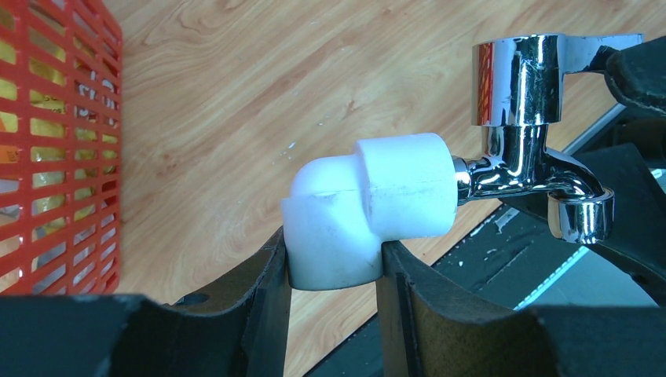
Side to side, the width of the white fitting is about 5.7 centimetres.
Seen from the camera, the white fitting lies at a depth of 10.4 centimetres.
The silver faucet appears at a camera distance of 10.8 centimetres.
